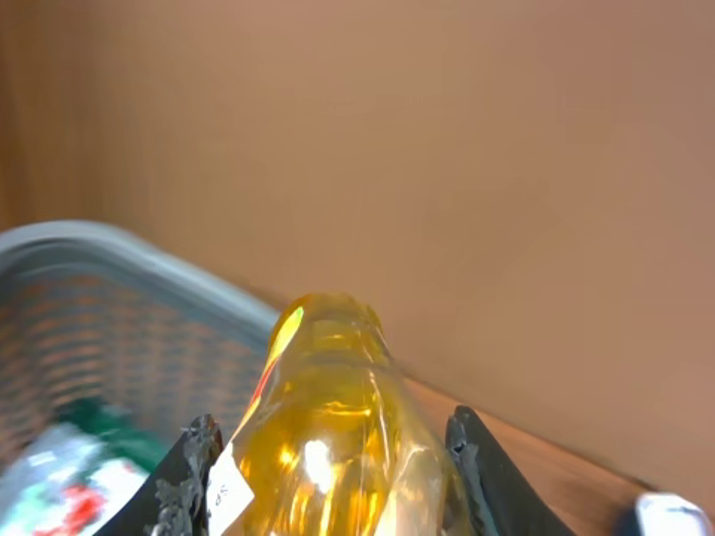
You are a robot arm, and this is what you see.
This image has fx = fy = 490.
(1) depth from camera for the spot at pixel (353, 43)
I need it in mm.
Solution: 447 mm
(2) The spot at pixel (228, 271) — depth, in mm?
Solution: 705 mm
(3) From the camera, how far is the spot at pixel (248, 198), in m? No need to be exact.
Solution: 0.61 m
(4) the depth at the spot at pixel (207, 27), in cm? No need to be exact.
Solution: 48 cm
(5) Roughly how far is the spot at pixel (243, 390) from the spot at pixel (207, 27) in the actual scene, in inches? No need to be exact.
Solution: 14 in
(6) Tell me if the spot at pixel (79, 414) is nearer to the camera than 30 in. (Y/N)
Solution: Y
